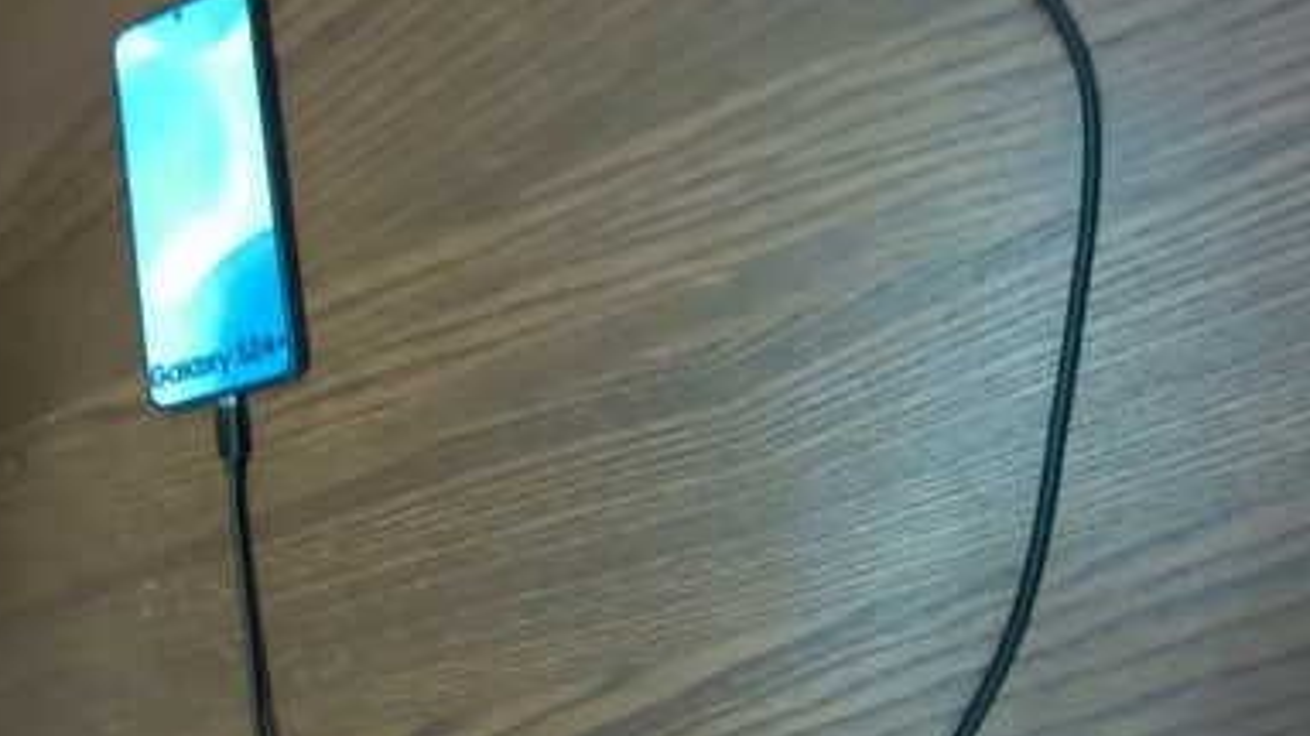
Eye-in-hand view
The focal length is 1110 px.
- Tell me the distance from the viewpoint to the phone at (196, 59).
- 433 mm
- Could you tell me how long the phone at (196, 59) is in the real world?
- 156 mm
